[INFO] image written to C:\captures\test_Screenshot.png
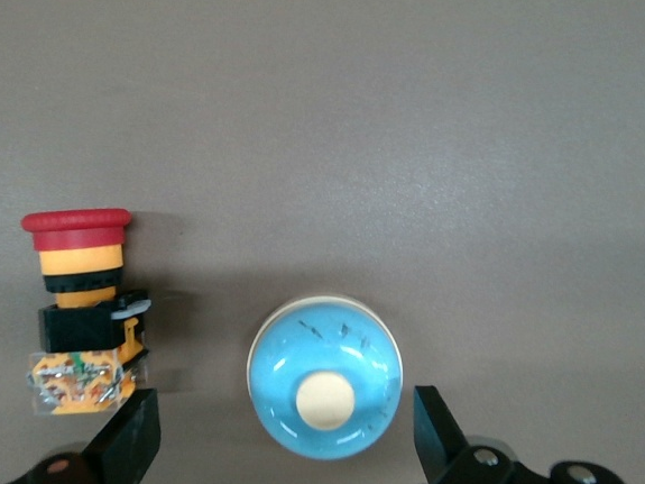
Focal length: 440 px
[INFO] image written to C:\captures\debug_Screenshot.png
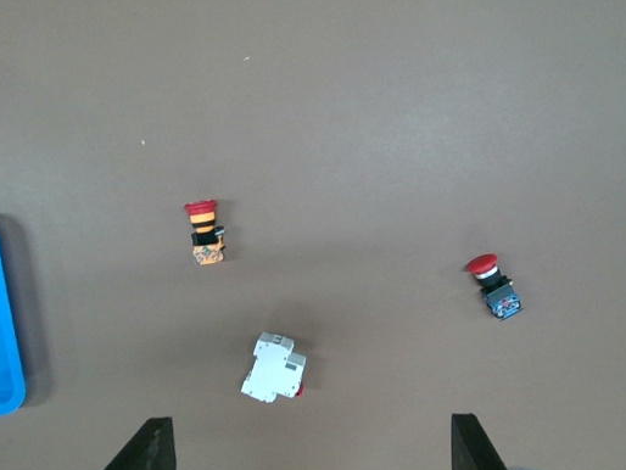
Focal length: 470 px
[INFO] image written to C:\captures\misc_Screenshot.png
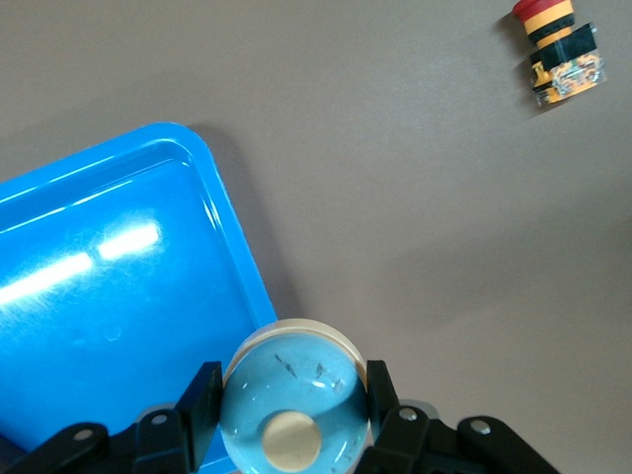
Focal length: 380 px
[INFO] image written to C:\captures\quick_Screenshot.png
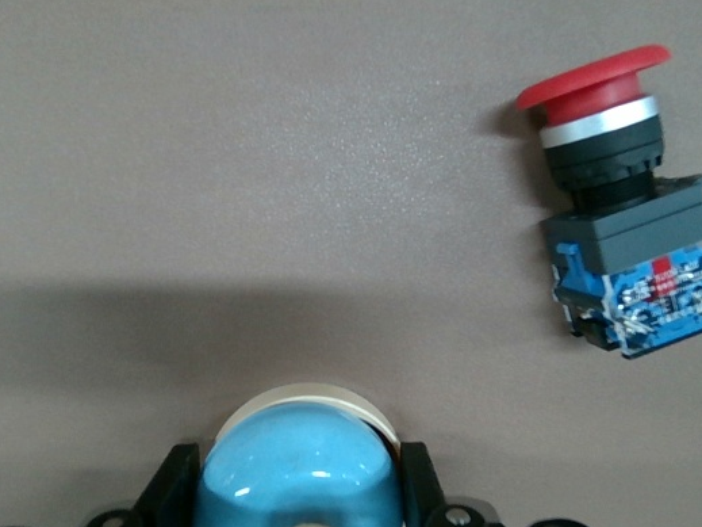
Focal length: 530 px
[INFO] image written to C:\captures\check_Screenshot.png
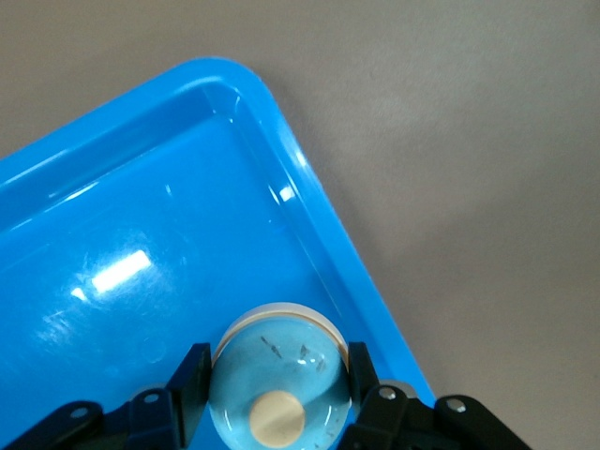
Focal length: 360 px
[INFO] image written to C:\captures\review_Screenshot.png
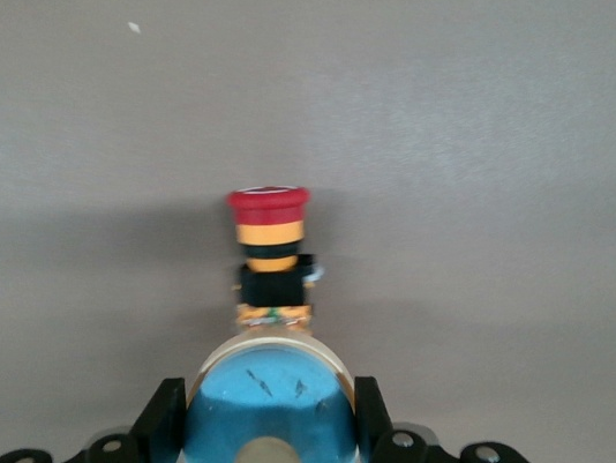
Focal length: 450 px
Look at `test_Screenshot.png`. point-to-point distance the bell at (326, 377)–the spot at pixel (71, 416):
12.0 cm
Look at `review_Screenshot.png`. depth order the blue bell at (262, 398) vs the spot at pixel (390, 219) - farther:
the spot at pixel (390, 219)
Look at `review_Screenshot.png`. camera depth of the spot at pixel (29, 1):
21.9 cm
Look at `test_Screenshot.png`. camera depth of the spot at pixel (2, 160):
18.7 cm
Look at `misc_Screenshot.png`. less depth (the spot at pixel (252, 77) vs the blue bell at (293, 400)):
the blue bell at (293, 400)
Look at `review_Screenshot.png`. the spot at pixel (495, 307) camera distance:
23.1 cm
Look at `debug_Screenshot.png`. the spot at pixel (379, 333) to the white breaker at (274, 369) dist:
14.2 cm
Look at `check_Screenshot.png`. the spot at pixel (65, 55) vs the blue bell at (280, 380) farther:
the spot at pixel (65, 55)
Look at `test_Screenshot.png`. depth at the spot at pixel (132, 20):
18.8 cm
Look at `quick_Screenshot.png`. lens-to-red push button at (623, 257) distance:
13.5 cm
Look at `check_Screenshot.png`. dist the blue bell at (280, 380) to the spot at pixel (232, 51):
19.4 cm
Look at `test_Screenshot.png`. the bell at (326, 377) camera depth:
15.1 cm
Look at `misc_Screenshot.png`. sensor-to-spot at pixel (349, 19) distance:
29.1 cm
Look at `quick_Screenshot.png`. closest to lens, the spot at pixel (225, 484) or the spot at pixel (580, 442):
the spot at pixel (225, 484)
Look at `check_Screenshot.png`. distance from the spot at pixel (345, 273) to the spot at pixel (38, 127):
20.9 cm
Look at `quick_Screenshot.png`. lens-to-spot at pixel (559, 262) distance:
15.5 cm
